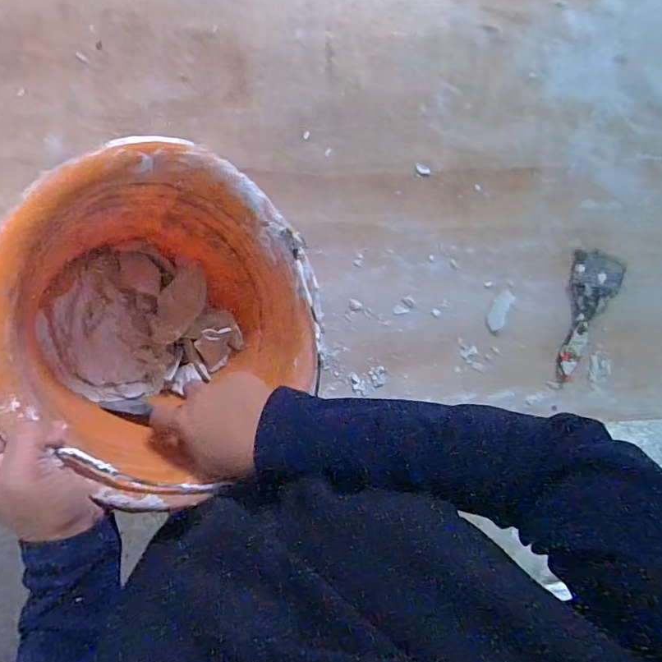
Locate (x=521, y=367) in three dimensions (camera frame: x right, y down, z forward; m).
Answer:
(0.235, 0.045, 0.595)

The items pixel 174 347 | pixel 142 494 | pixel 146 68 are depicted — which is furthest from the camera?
pixel 146 68

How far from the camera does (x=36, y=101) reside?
51.5 cm

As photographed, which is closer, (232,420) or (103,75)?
(232,420)

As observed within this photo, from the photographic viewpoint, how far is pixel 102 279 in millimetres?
460

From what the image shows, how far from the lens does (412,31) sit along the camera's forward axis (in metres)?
0.582

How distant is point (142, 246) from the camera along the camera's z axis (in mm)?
474

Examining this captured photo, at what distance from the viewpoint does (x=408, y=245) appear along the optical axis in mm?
577

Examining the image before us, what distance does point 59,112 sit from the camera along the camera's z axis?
520mm

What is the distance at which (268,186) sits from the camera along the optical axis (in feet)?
1.803

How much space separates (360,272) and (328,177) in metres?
0.114

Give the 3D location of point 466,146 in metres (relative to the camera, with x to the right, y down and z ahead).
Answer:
(0.166, -0.225, 0.592)

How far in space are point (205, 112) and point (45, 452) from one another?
1.339ft

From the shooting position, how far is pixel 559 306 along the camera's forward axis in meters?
0.601

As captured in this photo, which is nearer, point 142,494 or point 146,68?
point 142,494

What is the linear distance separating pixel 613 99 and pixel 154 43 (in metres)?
0.561

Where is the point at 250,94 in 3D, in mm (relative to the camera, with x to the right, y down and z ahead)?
(-91, -270, 553)

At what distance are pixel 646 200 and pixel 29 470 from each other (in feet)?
2.515

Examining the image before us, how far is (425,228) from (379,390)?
20.0 cm

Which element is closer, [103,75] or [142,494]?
[142,494]

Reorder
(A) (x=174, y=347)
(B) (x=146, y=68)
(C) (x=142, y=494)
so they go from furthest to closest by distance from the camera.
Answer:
(B) (x=146, y=68)
(A) (x=174, y=347)
(C) (x=142, y=494)

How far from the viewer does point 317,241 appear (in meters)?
0.556

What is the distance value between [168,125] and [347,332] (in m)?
0.306
